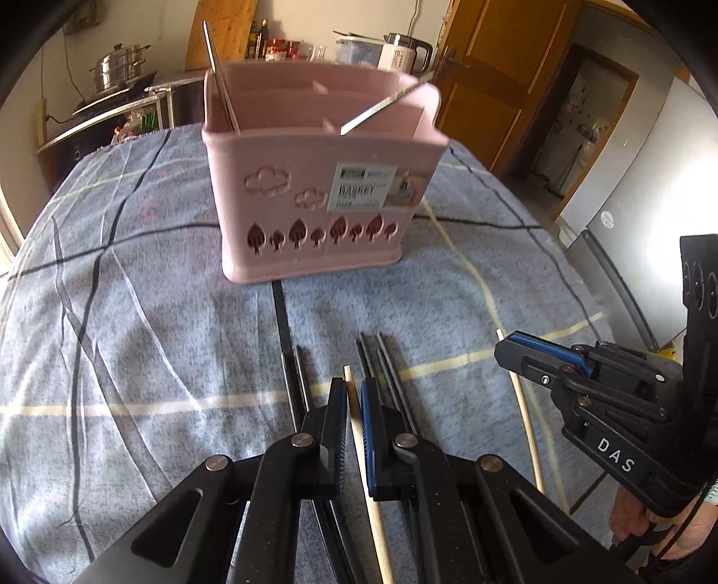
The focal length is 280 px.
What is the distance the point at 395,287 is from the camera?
0.685 feet

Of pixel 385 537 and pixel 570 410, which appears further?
pixel 385 537

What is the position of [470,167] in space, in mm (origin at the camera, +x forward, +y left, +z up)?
(406, -203, 259)

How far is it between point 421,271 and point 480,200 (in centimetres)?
20.2

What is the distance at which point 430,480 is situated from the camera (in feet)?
0.20

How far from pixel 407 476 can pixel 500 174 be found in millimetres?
2016

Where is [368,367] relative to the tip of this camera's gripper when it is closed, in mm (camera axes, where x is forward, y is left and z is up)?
(38, -8, 2)

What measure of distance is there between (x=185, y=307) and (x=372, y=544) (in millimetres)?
187

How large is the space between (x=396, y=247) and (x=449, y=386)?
0.384ft

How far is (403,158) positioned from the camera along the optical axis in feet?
0.47

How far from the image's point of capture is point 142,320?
14.8cm

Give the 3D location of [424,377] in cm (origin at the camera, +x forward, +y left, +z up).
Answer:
(17.3, -4.5, -4.1)

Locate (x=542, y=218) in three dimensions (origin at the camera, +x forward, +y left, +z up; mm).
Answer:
(2113, -1817, 934)

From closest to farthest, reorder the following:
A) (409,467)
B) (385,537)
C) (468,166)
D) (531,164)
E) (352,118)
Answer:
(409,467) → (385,537) → (352,118) → (468,166) → (531,164)

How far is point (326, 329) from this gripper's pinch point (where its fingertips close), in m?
0.06

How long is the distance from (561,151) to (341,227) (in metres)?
3.83

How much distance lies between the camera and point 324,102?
135 mm

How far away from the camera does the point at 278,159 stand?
122mm

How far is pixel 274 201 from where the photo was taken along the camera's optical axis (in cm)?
14.5

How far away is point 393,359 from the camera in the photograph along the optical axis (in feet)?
0.58

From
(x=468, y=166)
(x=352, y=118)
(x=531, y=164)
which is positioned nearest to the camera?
(x=352, y=118)

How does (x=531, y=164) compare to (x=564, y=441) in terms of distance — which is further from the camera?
(x=531, y=164)

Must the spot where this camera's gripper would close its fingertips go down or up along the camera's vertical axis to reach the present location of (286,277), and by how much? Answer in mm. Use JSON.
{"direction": "up", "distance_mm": 61}

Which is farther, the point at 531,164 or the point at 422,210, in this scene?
the point at 531,164

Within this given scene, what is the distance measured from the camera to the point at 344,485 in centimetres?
12.8

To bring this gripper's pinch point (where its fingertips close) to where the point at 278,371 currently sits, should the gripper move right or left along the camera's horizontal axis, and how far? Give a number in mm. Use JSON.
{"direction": "left", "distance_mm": 46}

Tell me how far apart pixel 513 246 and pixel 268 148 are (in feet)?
0.94
